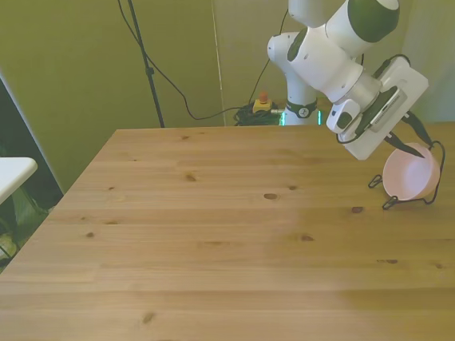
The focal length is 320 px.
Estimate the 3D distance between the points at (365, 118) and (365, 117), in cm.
0.2
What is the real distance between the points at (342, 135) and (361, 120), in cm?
4.5
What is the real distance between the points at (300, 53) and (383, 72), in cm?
17.1
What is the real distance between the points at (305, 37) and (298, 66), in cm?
5.2
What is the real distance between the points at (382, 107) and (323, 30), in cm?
18.8
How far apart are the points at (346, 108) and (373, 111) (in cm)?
6.3
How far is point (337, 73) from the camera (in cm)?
56.6
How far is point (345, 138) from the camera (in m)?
0.611
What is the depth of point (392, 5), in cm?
53.3
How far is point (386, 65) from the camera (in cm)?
59.8
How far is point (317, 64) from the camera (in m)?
0.561
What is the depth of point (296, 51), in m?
0.568
